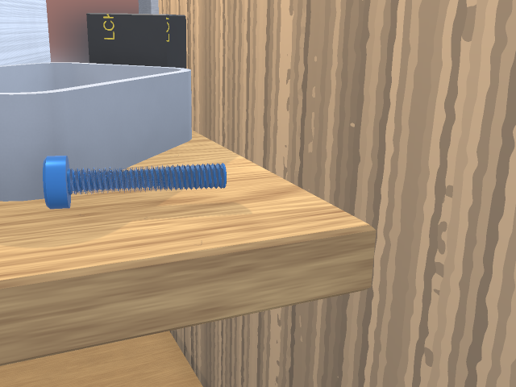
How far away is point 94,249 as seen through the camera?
0.201 m

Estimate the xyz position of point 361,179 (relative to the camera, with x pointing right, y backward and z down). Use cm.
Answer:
(10.1, -54.7, -1.4)

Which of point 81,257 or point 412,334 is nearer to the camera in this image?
point 81,257

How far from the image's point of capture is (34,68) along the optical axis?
0.406 metres

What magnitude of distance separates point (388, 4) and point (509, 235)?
0.222 m

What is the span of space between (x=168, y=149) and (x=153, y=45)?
9.4 cm

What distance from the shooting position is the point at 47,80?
0.419m

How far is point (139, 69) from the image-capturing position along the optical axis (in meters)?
0.408

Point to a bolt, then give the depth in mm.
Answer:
[171,177], 249 mm

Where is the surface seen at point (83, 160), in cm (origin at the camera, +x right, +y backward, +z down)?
(-8.5, -27.5, -1.6)

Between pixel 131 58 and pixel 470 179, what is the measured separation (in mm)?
268

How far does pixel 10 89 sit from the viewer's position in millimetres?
385

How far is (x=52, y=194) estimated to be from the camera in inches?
9.14

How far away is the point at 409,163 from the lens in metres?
0.482

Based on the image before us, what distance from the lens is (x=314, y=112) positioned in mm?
614

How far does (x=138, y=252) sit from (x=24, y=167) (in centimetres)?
8.5

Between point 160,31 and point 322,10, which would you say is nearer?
point 160,31

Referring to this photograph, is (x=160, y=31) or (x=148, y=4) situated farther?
(x=148, y=4)
